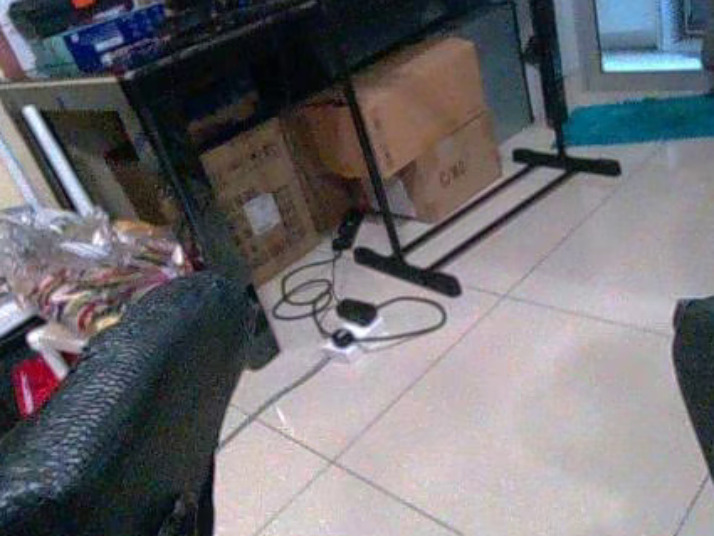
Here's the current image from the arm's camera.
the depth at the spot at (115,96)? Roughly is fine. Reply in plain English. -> The camera is 121 centimetres from the spot at (115,96).
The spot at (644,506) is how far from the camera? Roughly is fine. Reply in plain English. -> About 94 centimetres from the camera.
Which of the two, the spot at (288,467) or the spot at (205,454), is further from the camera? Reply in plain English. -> I'd go with the spot at (288,467).
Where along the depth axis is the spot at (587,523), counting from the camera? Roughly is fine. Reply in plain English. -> Depth: 94 centimetres.
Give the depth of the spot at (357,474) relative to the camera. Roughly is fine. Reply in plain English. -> That's 114 centimetres.
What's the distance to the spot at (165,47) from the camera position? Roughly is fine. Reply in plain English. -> Close to 128 centimetres.
